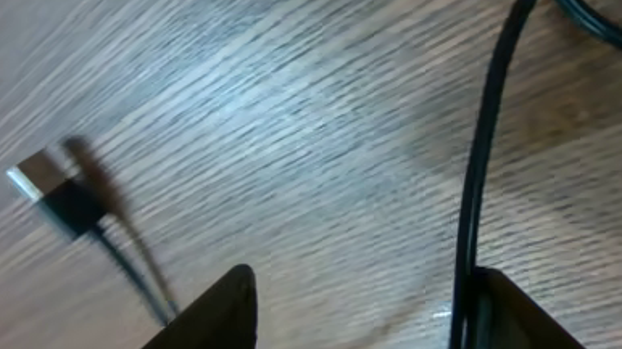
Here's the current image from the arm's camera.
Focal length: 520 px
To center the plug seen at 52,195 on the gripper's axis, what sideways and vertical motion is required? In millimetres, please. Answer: Move 101 mm left and 25 mm down.
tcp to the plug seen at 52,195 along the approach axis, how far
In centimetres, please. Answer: Looks like 6.5 cm.
